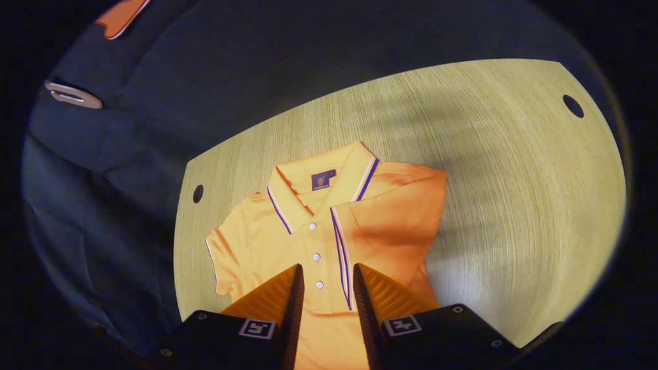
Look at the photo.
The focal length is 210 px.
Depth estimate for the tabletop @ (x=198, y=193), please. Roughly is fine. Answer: 456 mm
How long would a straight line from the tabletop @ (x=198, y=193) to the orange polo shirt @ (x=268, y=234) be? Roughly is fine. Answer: 299 mm
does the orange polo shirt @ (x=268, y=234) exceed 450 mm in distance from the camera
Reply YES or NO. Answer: NO
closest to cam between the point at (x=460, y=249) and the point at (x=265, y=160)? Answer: the point at (x=460, y=249)
